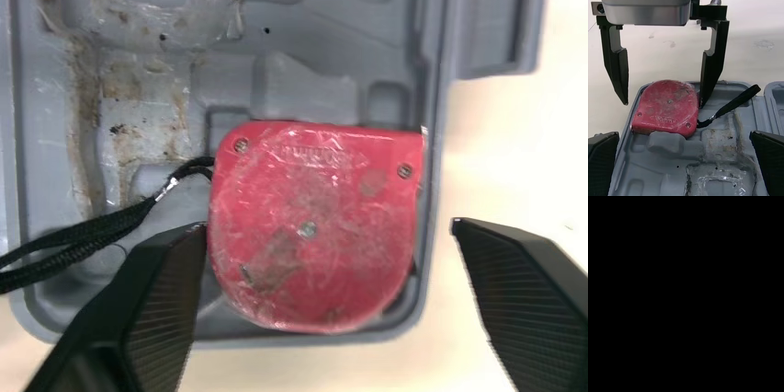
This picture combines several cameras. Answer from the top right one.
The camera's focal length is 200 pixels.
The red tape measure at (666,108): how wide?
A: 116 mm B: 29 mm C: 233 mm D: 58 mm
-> D: 58 mm
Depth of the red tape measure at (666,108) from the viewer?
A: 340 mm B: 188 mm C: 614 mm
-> B: 188 mm
